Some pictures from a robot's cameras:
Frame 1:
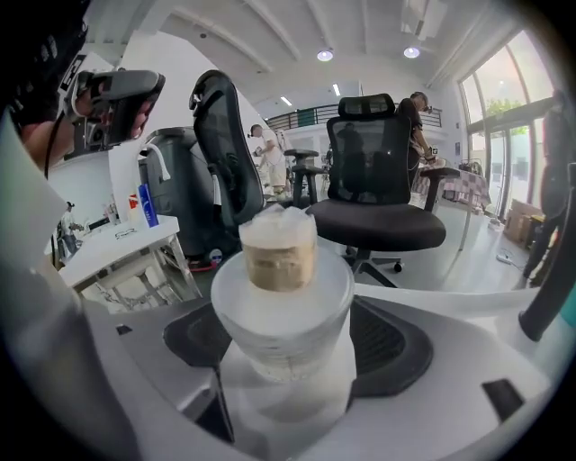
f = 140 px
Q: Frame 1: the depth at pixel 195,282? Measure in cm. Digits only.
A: 55.5
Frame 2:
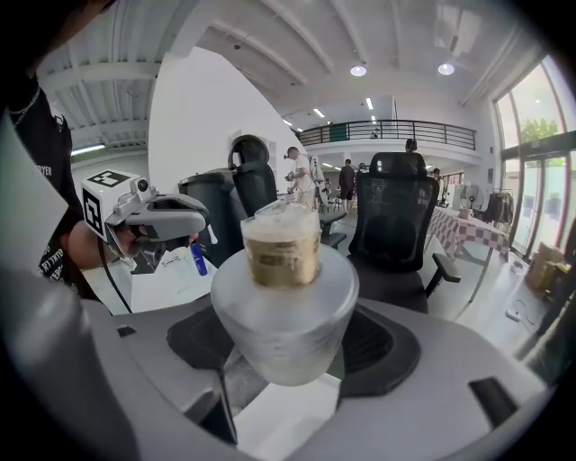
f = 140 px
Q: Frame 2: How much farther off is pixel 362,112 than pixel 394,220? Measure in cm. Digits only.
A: 349.2
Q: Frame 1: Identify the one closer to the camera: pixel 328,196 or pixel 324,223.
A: pixel 324,223
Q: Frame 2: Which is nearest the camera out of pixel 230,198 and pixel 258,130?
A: pixel 230,198
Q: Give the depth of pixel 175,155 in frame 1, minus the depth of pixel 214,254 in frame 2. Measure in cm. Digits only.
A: -36.8
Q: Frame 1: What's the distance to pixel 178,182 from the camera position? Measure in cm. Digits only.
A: 72.1
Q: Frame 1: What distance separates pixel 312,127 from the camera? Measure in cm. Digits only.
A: 498.0
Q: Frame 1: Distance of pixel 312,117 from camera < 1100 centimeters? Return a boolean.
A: true
